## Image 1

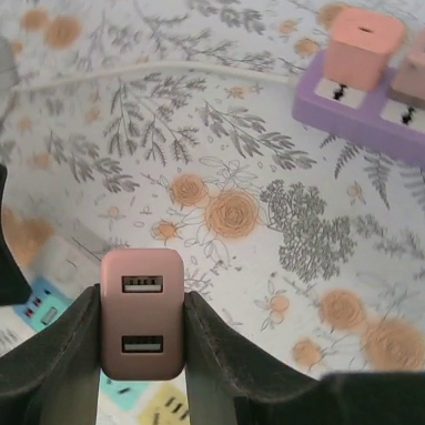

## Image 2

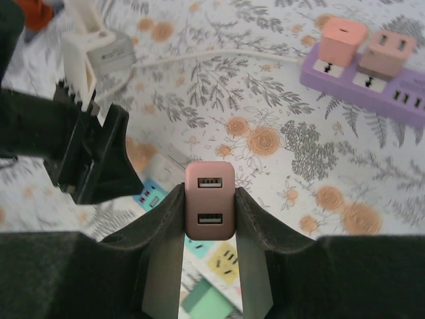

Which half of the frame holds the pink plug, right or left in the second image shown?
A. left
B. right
B
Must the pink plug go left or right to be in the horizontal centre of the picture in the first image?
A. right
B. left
B
